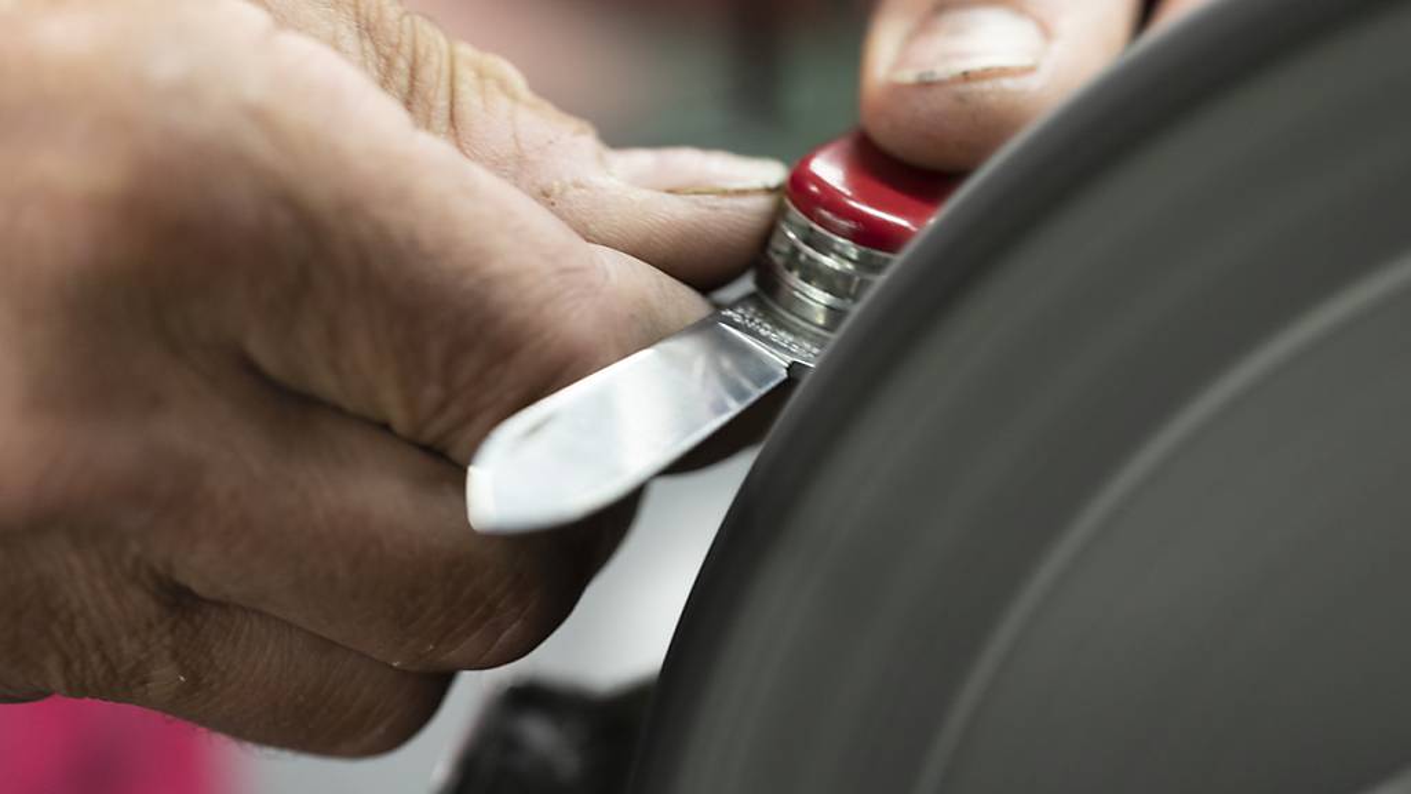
[INFO] viewer distance to the knife blade at (x=633, y=418): 23 cm
[INFO] the surface at (x=283, y=345) camera range: 25 cm
[INFO] the surface at (x=823, y=512) distance from viewpoint: 23 cm
[INFO] the surface at (x=53, y=127) distance from viewpoint: 24 cm
[INFO] measured depth of the surface at (x=252, y=225): 24 cm
[INFO] true distance the surface at (x=252, y=225) to the knife blade at (x=633, y=418): 5 cm
